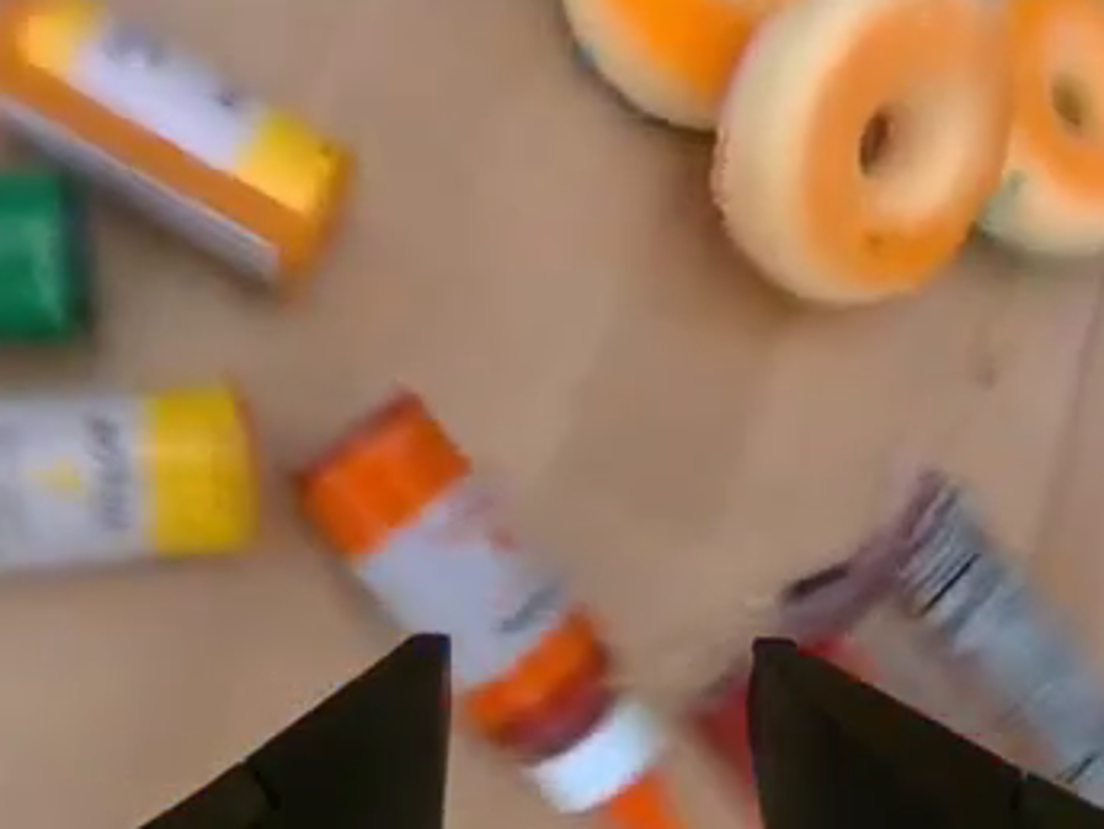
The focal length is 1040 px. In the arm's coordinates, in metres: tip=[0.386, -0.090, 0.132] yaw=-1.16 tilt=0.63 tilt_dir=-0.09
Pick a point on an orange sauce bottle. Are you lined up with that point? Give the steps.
Orange sauce bottle: at (484, 619)
Spot straight below the gripper: (351, 695)
Offset right in the image ≈ 0.022 m
Offset up in the image ≈ 0.015 m
Image right, in the arm's axes = (cos(yaw), sin(yaw)) = (cos(-1.16), sin(-1.16)) = (0.399, -0.917)
Image up, in the arm's axes = (-sin(yaw), cos(yaw)) = (0.917, 0.399)
Move = offset right × image right + offset up × image up = 0.022 × (0.399, -0.917) + 0.015 × (0.917, 0.399) = (0.023, -0.014) m
Target = tip + move = (0.386, -0.090) + (0.023, -0.014) = (0.409, -0.104) m
Length of the move = √(0.023² + (-0.014)²) = 0.027 m
Lined up (within 0.02 m)? 0.027 ≥ 0.02, so no
